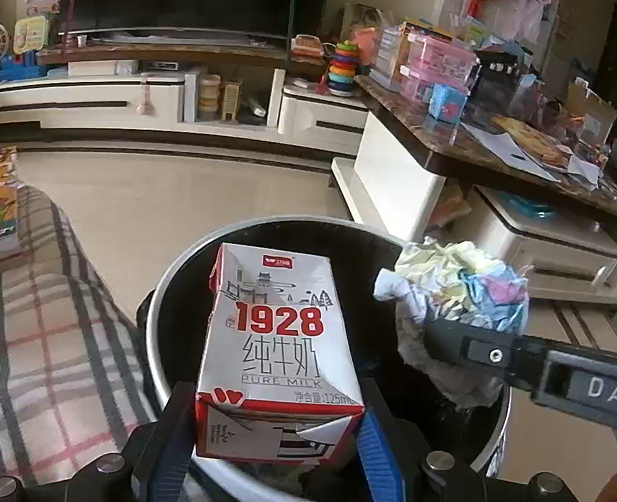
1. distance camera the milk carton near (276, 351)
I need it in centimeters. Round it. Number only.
11
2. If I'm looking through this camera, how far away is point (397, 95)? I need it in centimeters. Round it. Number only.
104
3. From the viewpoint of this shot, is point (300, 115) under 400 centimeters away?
Yes
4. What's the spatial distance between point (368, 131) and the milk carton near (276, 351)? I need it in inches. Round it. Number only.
49
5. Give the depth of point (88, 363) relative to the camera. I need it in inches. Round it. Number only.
6
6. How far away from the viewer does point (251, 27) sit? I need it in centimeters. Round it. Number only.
139
